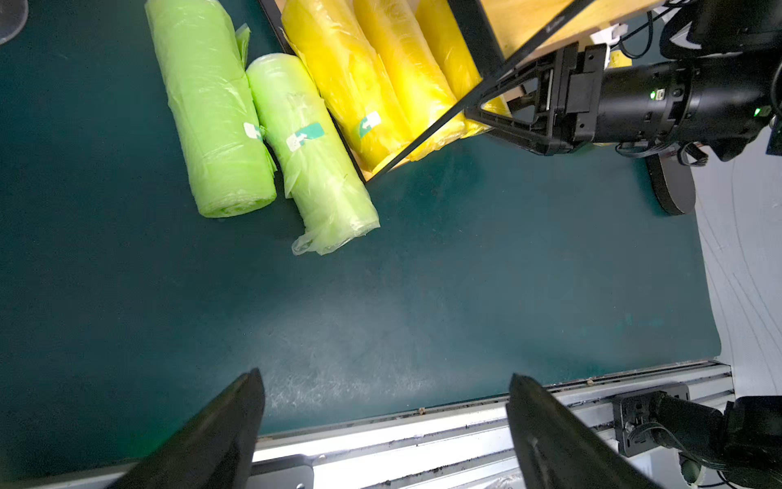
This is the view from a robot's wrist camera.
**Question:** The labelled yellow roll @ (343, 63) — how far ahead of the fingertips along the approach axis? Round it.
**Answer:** 7 inches

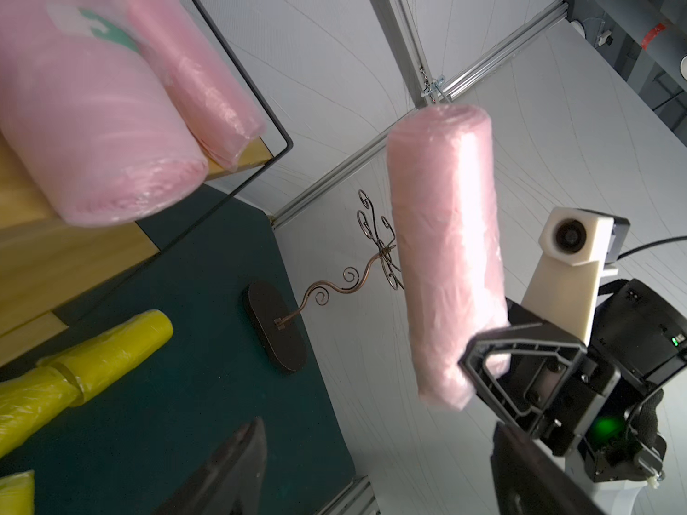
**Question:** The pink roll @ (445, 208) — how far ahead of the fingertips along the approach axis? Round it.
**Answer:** 2 inches

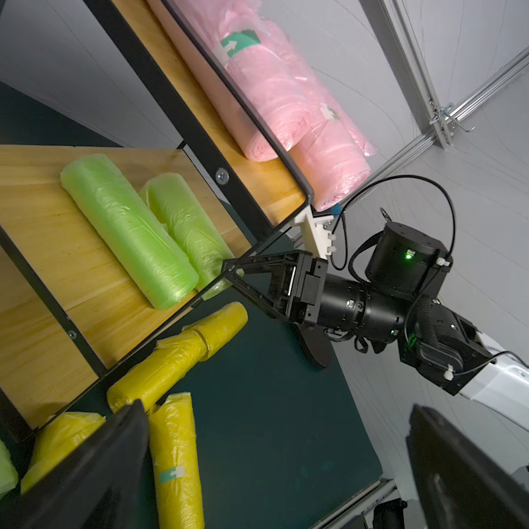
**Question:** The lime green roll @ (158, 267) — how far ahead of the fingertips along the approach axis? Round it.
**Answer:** 7 inches

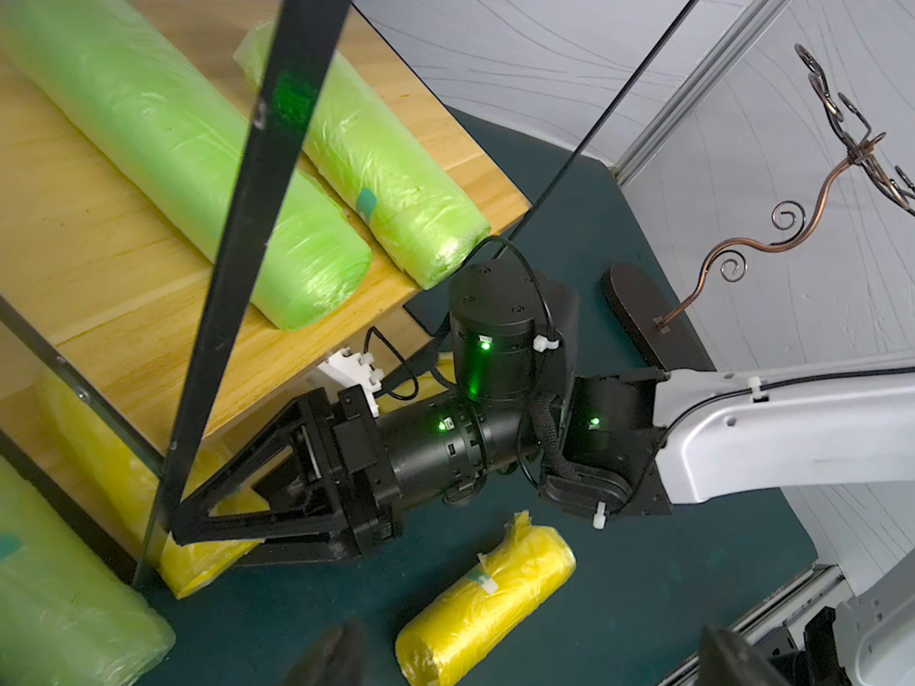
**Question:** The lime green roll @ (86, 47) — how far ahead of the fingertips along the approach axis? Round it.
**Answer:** 6 inches

